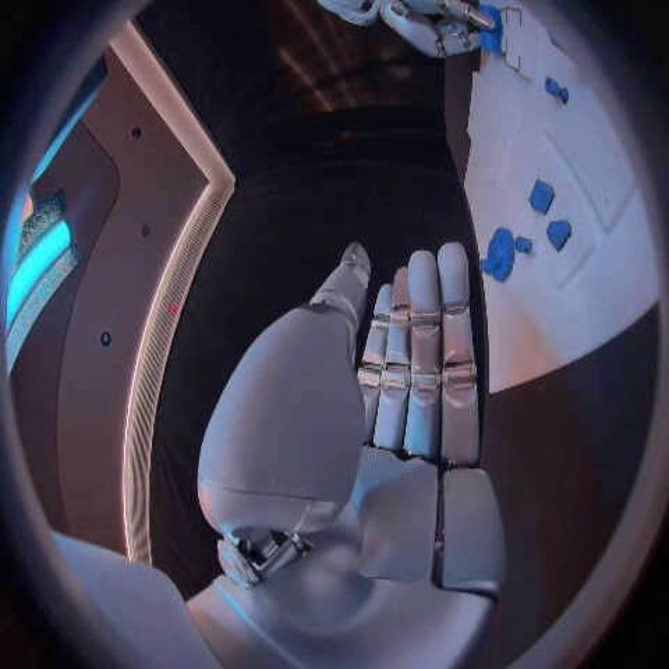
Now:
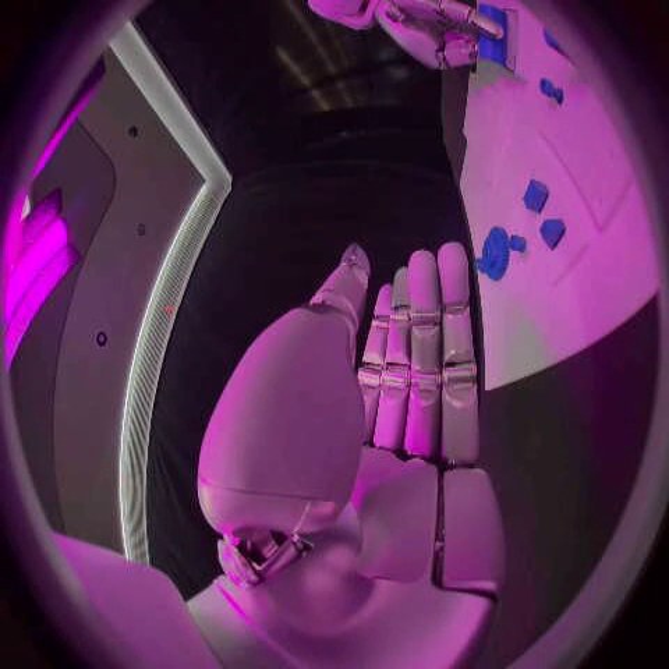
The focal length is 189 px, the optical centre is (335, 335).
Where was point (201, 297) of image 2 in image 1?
[204, 298]
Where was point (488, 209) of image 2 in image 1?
[493, 210]
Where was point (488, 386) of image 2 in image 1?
[493, 388]
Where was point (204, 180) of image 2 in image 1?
[207, 181]
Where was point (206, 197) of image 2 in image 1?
[210, 197]
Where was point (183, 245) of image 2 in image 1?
[186, 246]
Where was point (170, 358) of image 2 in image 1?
[173, 359]
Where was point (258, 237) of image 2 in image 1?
[261, 238]
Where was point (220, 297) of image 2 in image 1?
[223, 298]
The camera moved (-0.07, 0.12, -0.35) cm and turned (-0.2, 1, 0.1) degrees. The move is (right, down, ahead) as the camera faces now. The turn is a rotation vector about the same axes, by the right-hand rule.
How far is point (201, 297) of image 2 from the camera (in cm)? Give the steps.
Match in image 1: (204, 298)
Lens distortion: too large to triangulate
Depth ≈ 109.4 cm
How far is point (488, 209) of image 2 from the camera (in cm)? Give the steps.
Match in image 1: (493, 210)
Lens distortion: too large to triangulate
Depth ≈ 21.3 cm
